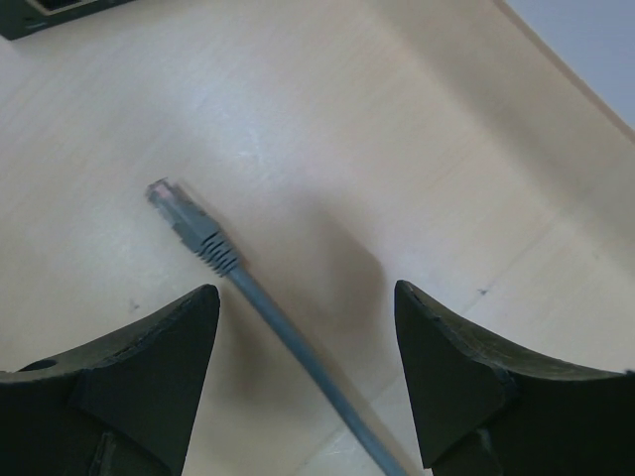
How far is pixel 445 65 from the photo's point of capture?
0.528 feet

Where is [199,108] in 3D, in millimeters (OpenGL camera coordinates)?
(-47, 53, -155)

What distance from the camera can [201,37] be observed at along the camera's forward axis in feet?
0.504

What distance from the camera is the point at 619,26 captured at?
163 millimetres

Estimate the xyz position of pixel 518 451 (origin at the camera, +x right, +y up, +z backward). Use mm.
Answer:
(33, -35, -63)

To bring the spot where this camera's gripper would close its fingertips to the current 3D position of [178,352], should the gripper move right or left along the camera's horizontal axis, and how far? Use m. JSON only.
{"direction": "left", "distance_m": 0.034}

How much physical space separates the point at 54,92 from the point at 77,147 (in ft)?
0.074

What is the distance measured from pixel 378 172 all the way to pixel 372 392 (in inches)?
3.65

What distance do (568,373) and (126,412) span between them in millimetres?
83

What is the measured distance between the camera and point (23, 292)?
154 mm

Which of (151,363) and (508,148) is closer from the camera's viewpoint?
(151,363)

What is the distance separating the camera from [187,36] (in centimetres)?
15.3

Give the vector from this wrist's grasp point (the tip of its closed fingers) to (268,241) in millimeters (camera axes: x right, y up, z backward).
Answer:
(-16, 19, -10)

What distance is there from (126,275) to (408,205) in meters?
0.118

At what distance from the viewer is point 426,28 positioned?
160 millimetres

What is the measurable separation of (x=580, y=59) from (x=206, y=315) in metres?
0.183

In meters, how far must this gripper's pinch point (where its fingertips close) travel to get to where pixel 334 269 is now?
0.019

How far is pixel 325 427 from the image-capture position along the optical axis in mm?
166

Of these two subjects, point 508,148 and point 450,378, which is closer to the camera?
point 450,378

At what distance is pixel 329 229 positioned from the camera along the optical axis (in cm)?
16.1

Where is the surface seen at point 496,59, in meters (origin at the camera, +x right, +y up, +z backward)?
(0.074, 0.076, -0.162)

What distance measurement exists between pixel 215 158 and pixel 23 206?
0.255ft

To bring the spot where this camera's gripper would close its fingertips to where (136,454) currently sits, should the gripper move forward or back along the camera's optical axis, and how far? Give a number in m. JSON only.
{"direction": "back", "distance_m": 0.065}

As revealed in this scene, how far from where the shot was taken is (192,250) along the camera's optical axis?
14.7cm

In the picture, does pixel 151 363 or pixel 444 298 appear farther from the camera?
pixel 444 298
